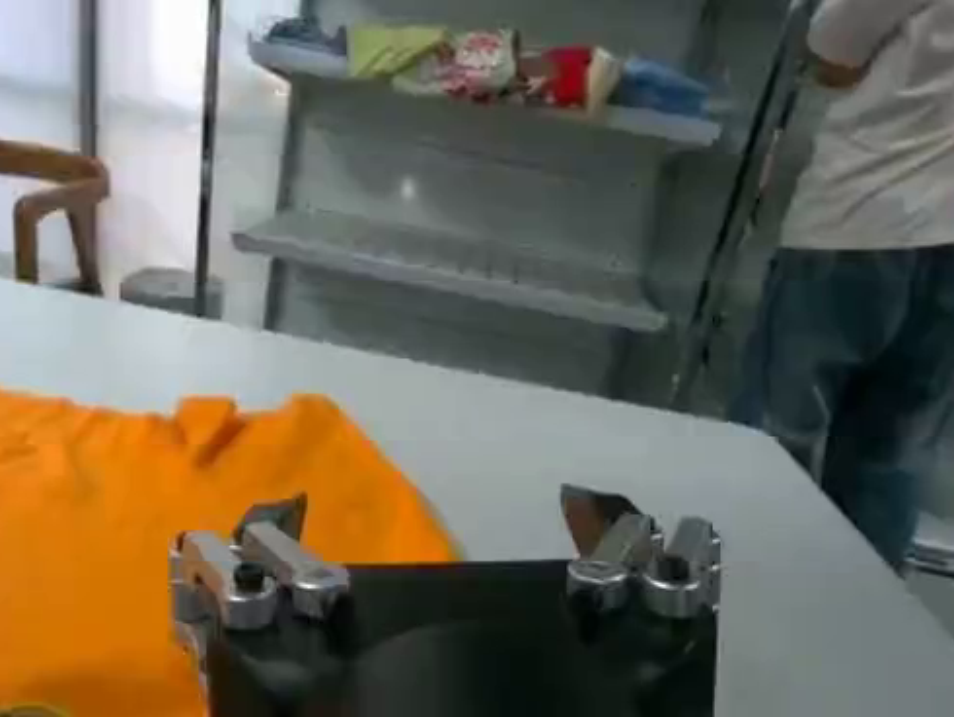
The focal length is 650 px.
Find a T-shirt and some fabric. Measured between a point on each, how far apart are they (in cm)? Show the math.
T-shirt: pixel (916, 172), depth ≈ 93.0 cm
Fabric: pixel (873, 320), depth ≈ 100.0 cm
Offset in the image plane ≈ 21.1 cm
Depth offset = 100.0 − 93.0 = 7.0 cm
Straight-line distance = √(offset in the image plane² + depth offset²) = √(21.1² + 7.0²) = 22.2 cm
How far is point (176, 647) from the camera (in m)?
0.270
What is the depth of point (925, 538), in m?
1.360
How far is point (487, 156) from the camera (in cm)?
155.8
